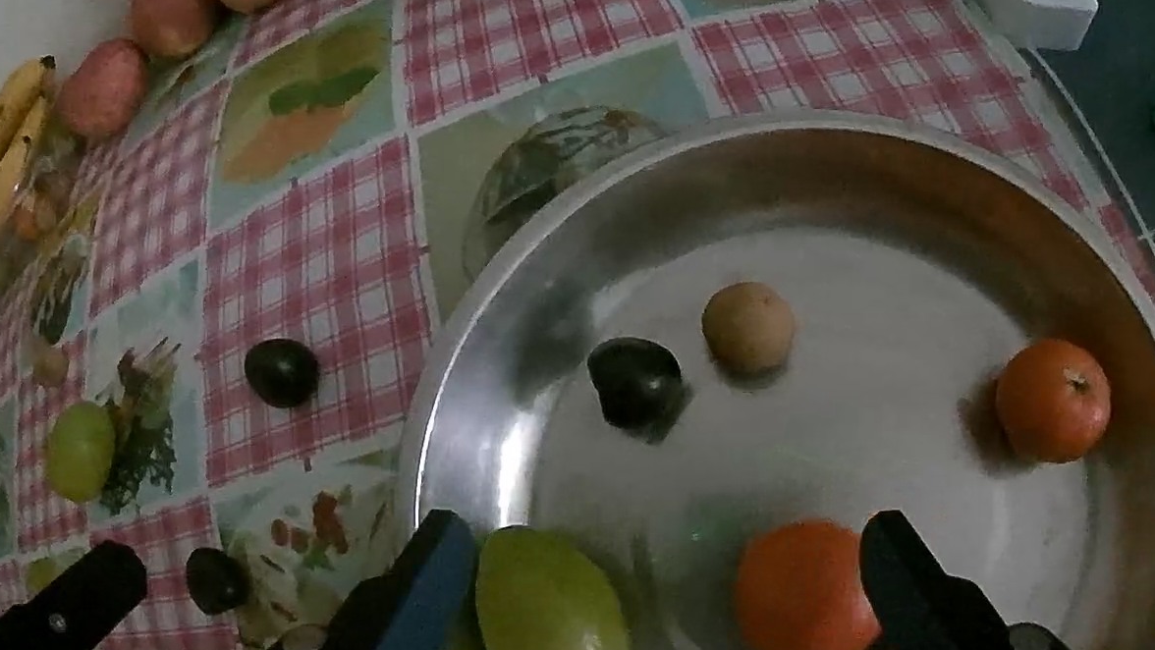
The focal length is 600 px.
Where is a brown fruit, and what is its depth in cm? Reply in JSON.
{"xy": [748, 329], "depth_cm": 16.3}
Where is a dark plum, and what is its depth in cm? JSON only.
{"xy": [636, 388], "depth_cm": 16.5}
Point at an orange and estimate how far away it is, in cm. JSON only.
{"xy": [801, 609], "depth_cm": 13.1}
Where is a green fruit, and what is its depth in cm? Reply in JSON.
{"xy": [552, 617], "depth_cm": 13.7}
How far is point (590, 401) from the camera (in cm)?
18.3
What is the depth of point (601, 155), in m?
0.21
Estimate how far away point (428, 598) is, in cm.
9.3
